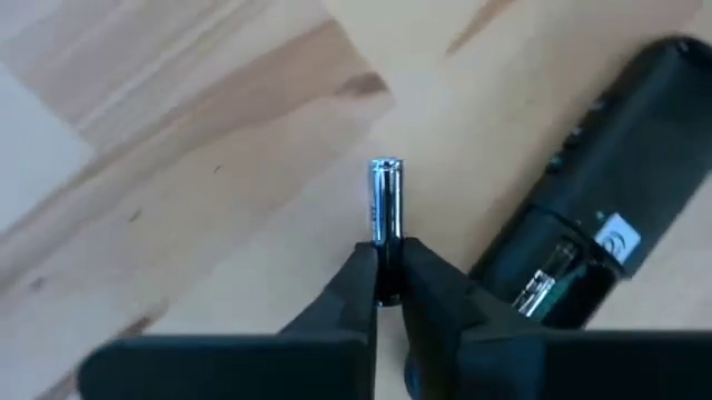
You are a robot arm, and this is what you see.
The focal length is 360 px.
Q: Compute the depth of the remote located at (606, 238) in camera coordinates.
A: That's 9.3 cm.
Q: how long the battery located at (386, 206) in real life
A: Somewhere around 3.9 cm.
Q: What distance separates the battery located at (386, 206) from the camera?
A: It's roughly 9.5 cm from the lens.
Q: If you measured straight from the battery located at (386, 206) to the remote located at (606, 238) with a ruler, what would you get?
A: Roughly 5.7 cm in a straight line.
